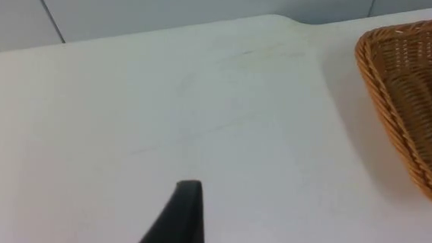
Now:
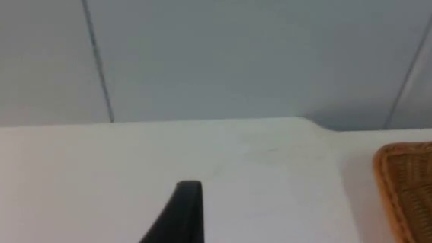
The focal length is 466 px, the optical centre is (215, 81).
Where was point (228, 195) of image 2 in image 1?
[200, 108]
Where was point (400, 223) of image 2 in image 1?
[390, 113]
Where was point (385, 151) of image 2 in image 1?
[369, 38]
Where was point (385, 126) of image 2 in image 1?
[368, 14]
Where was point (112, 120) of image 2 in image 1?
[63, 41]
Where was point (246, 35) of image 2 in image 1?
out of view
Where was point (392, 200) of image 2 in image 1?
[379, 90]
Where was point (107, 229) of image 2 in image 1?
[68, 160]
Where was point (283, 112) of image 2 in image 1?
[253, 11]
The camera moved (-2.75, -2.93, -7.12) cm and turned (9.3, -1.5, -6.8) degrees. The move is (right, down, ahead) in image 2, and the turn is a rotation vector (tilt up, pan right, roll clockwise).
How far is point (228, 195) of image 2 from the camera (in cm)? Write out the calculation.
Same point in image 1: (200, 108)
Lens distortion: small
With the camera's turn undone = (200, 108) rotated by (-9.3, 1.5, 6.8) degrees = (204, 184)
Parallax in x = 204 − 228 = -24 px
Pixels from centre = 204 − 215 = -11 px
Depth = (focal length × move right − pixels from centre × move ahead) ÷ parallax = (466 × (-2.75) − (-11) × (-7.12)) ÷ (-24) = (-1281.5 − 78.32) ÷ (-24) = -1359.82 ÷ (-24) = 56.7 cm
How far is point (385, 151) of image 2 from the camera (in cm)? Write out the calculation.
Same point in image 1: (369, 38)
Lens distortion: small
With the camera's turn undone = (369, 38) rotated by (-9.3, 1.5, 6.8) degrees = (382, 133)
Parallax in y = 133 − 151 = -18 px
Pixels from centre = 133 − 81 = 52 px
Depth = (focal length × move down − pixels from centre × move ahead) ÷ parallax = (466 × (-2.93) − 52 × (-7.12)) ÷ (-18) = (-1365.38 − (-370.24)) ÷ (-18) = -995.14 ÷ (-18) = 55.3 cm
